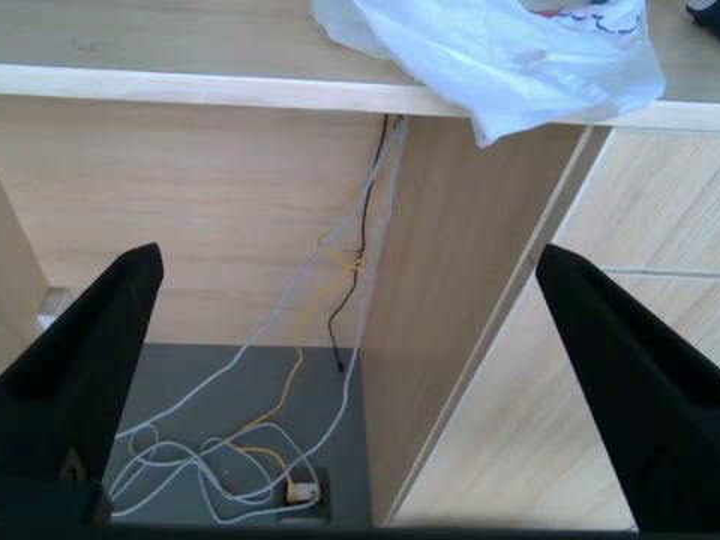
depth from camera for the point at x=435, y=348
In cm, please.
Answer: Estimated at 73.7 centimetres.
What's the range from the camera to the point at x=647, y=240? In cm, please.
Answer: 45.1 centimetres from the camera.
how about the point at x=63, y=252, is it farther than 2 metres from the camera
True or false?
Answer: false
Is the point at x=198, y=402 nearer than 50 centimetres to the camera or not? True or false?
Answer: false
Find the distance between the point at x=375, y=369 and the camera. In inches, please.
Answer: Depth: 44.4 inches.
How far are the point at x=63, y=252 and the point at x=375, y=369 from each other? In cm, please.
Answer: Looks like 75.7 centimetres.
